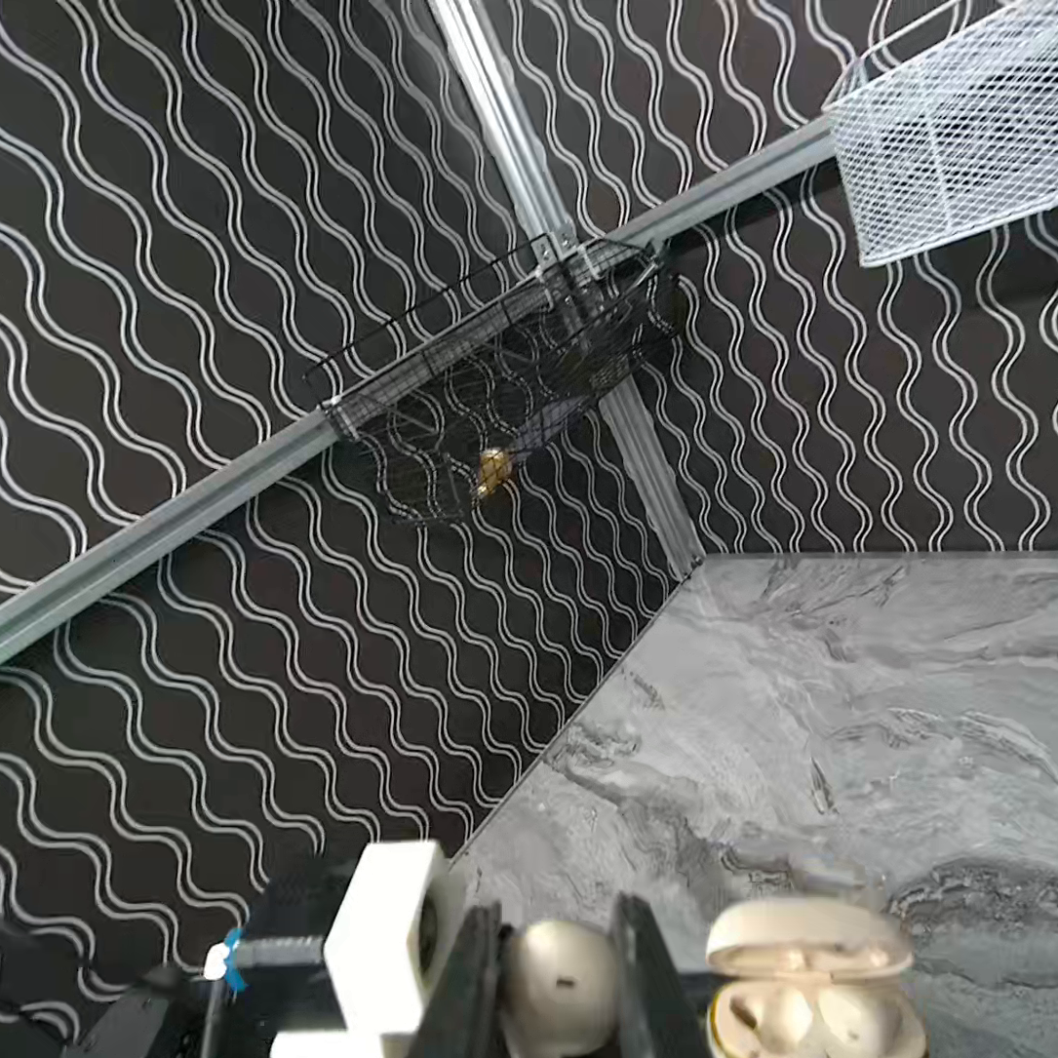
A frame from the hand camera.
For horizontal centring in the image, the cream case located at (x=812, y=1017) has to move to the left.
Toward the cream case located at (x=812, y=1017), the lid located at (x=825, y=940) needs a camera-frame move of 0.5 cm to the left, 1.6 cm down and 0.4 cm back.
